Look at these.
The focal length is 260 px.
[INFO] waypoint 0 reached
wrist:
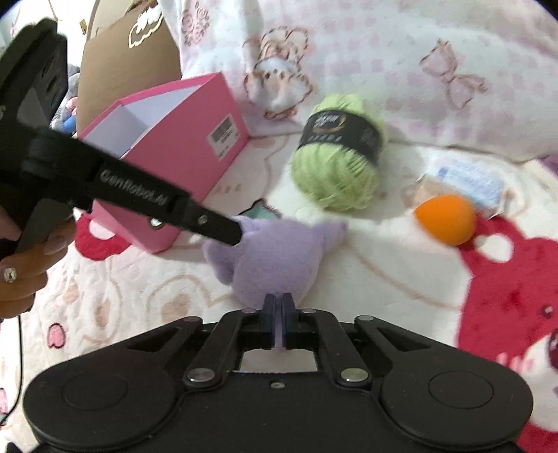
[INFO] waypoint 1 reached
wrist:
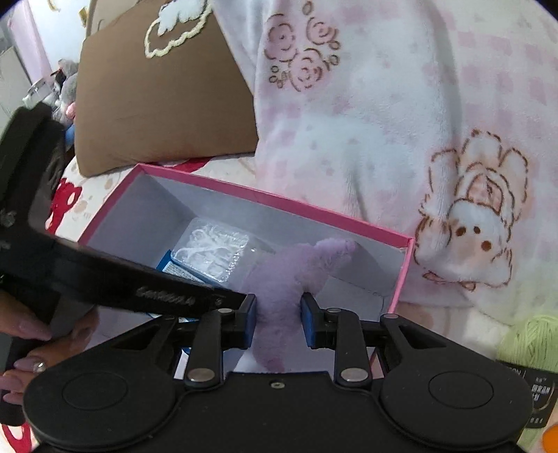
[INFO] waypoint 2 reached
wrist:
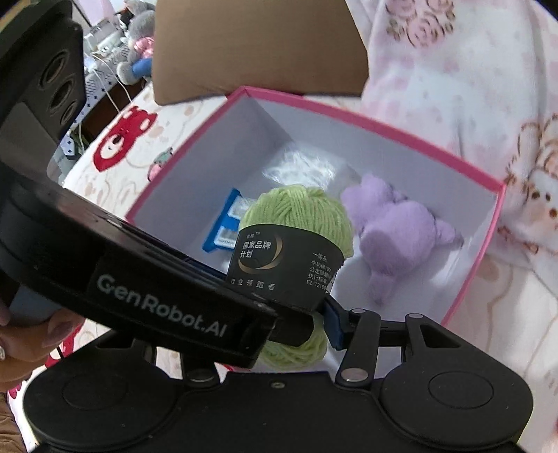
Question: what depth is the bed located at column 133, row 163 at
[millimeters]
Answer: About 494 mm.

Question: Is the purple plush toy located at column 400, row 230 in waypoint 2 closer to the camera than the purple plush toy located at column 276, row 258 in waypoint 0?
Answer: No.

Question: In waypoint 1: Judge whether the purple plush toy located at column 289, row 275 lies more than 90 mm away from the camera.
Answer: Yes.

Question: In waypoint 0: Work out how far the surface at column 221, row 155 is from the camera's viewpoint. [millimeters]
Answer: About 299 mm.

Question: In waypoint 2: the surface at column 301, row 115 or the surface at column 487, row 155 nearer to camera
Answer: The surface at column 487, row 155.

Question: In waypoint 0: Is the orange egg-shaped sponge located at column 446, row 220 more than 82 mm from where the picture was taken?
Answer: Yes.

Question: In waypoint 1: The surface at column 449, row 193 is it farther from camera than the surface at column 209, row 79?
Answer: No.

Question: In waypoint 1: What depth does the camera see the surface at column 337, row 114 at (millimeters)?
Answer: About 176 mm.

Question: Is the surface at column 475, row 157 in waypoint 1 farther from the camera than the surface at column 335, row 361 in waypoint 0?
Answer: Yes.

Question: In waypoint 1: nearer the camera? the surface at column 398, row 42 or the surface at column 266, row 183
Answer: The surface at column 398, row 42.

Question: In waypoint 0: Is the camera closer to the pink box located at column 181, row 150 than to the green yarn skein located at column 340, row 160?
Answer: No.

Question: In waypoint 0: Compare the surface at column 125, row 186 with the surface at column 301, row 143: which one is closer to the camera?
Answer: The surface at column 125, row 186.

